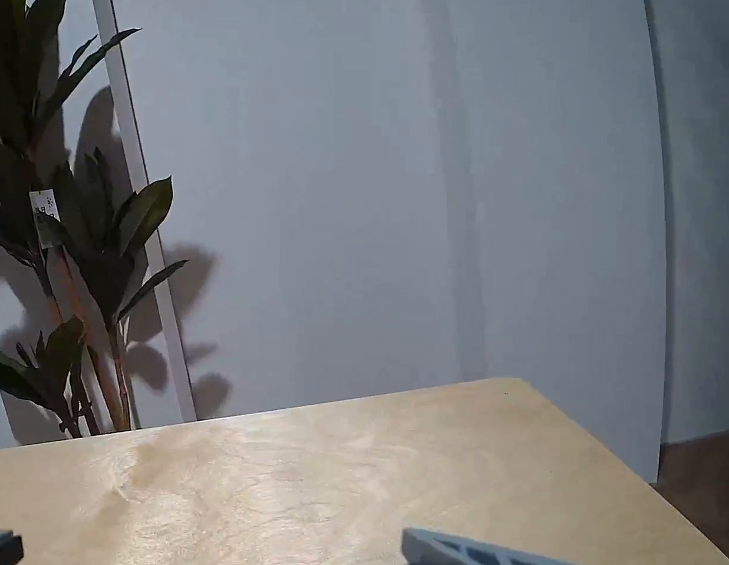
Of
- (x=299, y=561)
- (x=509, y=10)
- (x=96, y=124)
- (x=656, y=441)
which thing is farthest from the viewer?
(x=656, y=441)

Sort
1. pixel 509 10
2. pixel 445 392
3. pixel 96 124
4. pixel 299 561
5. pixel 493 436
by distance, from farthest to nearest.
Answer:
pixel 509 10
pixel 96 124
pixel 445 392
pixel 493 436
pixel 299 561

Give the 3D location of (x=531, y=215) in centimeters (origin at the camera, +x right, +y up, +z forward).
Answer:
(40.3, 16.1, 149.9)

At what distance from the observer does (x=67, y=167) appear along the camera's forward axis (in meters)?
1.282

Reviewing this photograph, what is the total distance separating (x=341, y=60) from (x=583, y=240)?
753 mm

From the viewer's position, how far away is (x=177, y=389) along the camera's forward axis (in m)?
1.444

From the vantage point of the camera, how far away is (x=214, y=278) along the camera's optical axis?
5.226 feet

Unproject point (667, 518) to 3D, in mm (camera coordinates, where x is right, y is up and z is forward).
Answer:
(158, -115, 293)

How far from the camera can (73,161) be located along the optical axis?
4.283 feet

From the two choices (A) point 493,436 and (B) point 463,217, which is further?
(B) point 463,217

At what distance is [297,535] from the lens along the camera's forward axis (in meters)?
0.304

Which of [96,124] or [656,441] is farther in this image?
[656,441]

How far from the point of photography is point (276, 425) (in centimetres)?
45.8

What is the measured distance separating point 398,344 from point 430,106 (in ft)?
2.096

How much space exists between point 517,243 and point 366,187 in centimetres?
40.8

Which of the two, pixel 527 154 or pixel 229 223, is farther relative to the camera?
pixel 229 223

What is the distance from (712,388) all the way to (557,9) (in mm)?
1213

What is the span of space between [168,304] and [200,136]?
1.504 feet

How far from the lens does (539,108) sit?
1.465m

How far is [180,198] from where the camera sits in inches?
61.02

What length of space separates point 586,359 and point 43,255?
1.372m

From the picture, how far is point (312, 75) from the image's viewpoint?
155.0 cm

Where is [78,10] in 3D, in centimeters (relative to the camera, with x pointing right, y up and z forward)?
(-63.7, 65.1, 125.8)
